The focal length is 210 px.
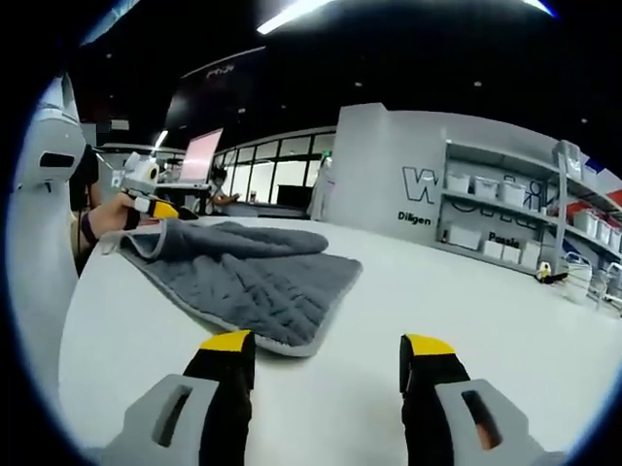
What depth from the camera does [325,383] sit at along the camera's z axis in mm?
106

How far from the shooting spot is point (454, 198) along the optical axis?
2063 millimetres

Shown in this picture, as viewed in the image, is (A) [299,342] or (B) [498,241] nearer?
(A) [299,342]

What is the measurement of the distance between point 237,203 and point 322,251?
253.3 cm

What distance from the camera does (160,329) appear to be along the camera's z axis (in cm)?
11.4

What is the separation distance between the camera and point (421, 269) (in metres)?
0.446

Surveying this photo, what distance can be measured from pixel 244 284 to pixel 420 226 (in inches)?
104.08

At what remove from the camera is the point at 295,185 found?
13.239 ft

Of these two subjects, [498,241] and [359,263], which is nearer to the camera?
[359,263]

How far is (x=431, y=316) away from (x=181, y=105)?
1.213m

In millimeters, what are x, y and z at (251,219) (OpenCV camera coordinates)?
(-320, -107, 889)

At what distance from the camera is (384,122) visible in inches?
99.09

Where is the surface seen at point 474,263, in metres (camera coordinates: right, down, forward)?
(0.620, 0.082, 0.667)

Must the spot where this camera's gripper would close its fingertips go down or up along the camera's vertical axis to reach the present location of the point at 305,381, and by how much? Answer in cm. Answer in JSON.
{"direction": "down", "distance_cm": 3.0}

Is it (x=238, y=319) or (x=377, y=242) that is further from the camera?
(x=377, y=242)

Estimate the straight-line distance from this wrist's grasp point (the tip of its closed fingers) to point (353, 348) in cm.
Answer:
3.7

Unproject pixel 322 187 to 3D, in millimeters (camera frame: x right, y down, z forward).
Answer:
(1, -769, 2778)

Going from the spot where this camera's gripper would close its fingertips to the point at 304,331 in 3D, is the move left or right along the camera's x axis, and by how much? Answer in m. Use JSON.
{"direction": "left", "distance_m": 0.025}

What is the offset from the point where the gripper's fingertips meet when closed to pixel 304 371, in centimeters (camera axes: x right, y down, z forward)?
(-2.3, 2.8, -1.2)

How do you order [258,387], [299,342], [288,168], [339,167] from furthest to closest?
[288,168] > [339,167] > [299,342] > [258,387]

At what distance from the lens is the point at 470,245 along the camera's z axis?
1.833 metres

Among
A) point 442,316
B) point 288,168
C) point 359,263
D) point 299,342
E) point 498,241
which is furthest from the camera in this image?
point 288,168

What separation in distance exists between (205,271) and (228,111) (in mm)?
717

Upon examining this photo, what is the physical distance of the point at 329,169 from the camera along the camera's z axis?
293.6cm

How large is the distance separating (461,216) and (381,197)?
43.96 inches

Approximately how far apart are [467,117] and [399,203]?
1.681m

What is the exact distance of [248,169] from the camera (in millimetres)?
5221
